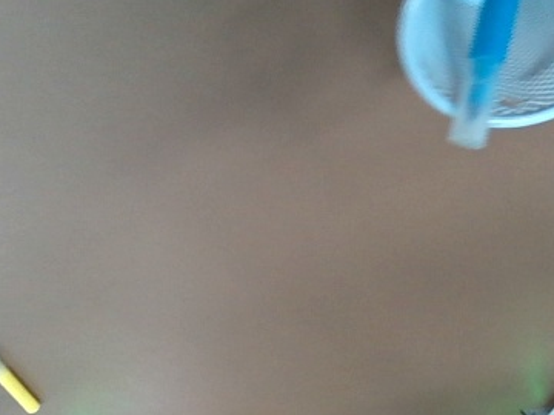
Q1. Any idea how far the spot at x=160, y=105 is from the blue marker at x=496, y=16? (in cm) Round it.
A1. approximately 22 centimetres

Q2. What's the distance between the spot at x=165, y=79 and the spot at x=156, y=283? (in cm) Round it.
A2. approximately 22 centimetres

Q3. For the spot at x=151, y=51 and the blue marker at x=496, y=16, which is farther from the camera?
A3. the spot at x=151, y=51

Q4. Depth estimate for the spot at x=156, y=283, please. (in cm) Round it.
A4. approximately 54 centimetres

